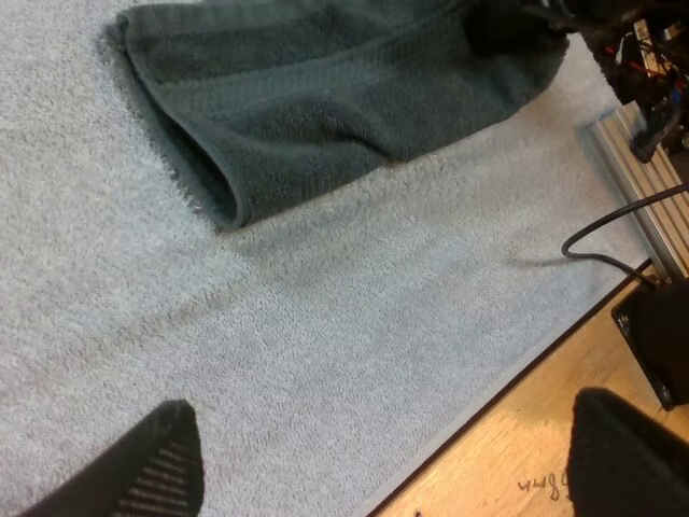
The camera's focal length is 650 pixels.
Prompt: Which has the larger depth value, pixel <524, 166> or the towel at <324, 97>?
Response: Pixel <524, 166>.

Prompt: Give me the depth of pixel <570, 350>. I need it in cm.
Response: 45.6 centimeters.

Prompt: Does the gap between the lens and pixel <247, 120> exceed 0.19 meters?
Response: Yes.

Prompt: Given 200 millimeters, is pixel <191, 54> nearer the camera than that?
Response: No.

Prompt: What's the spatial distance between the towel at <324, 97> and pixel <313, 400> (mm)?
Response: 183 millimeters.

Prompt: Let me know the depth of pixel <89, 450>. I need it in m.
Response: 0.281 meters.

